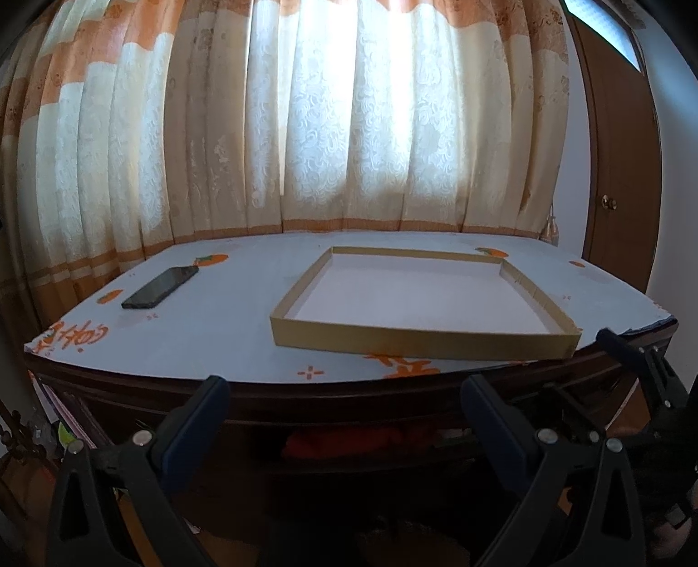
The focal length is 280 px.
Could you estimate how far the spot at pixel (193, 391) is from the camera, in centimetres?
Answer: 18.8 cm
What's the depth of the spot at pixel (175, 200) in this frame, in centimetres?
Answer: 63.8 cm
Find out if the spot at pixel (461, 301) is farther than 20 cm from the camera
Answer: yes
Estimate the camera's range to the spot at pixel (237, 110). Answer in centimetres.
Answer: 56.3 cm
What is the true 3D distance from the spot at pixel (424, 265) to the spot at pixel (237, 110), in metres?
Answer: 0.588 m
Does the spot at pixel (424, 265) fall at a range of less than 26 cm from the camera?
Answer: no
